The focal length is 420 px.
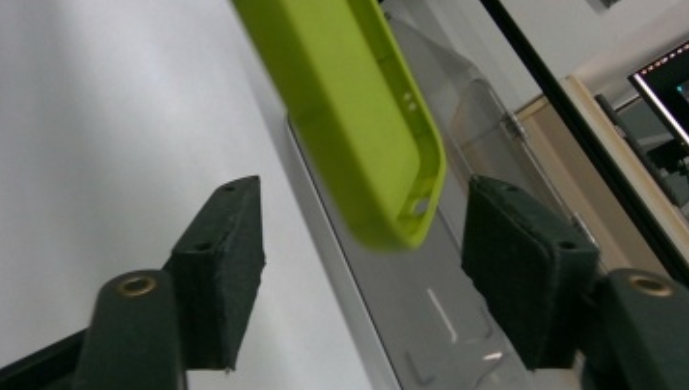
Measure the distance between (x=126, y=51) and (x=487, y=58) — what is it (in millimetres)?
1447

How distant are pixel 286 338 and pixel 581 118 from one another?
1079 mm

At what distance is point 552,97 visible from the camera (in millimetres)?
1086

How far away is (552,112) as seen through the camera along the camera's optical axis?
1370mm

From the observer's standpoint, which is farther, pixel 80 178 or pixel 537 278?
pixel 80 178

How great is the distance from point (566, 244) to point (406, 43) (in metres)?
0.251

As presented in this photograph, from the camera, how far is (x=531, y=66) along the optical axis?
1.118m

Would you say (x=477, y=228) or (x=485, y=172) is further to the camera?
(x=485, y=172)

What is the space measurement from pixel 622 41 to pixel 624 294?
4.918 ft

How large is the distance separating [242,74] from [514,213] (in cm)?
24.6

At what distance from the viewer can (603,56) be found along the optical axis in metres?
1.296

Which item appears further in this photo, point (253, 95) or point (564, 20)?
point (564, 20)

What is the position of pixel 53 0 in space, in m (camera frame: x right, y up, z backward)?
(-0.150, 0.100, -0.205)

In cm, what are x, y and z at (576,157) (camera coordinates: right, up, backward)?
(72.6, 11.9, -133.5)

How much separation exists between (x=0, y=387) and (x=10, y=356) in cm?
9.7

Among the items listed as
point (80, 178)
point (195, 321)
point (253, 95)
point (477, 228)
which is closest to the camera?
point (195, 321)

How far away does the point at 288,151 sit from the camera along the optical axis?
28.2 cm

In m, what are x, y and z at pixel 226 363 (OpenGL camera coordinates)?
(-0.021, -0.030, -0.074)

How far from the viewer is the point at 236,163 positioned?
0.241m

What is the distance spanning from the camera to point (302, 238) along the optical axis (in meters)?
0.249

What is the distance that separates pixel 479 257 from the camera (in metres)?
0.099

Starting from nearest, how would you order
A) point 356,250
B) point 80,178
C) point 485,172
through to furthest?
point 80,178 < point 356,250 < point 485,172

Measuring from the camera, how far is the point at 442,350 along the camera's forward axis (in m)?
0.288
